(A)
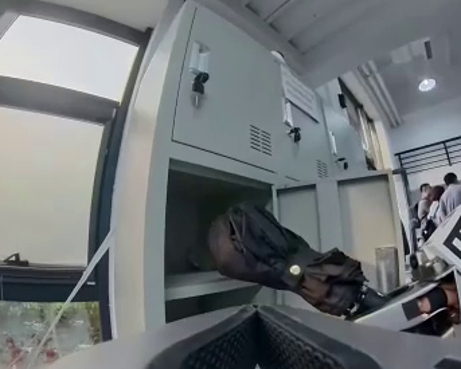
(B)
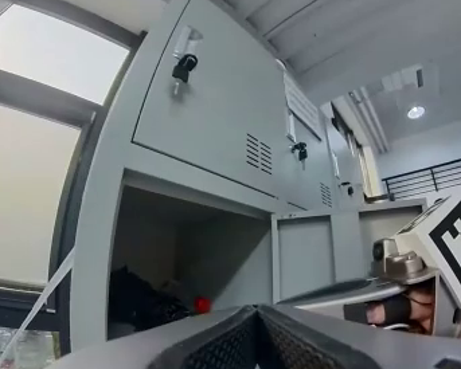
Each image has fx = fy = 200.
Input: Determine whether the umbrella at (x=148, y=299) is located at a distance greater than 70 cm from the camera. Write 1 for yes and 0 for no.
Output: 0
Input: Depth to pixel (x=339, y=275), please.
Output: Approximately 26.6 cm
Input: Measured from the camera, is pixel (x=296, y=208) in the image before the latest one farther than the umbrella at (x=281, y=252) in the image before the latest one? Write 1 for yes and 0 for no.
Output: 1
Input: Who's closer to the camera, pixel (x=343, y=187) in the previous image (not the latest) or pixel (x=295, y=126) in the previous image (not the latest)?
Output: Pixel (x=343, y=187) in the previous image (not the latest)
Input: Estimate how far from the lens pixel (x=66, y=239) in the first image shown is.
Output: Approximately 83.4 cm
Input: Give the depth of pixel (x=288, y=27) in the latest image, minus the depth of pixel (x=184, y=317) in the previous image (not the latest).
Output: 73.6 cm
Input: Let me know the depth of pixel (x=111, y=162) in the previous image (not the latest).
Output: Approximately 92.0 cm
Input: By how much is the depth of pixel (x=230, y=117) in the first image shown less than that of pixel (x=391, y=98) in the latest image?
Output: 395.7 cm
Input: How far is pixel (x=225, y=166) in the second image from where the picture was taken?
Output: Approximately 30.8 cm
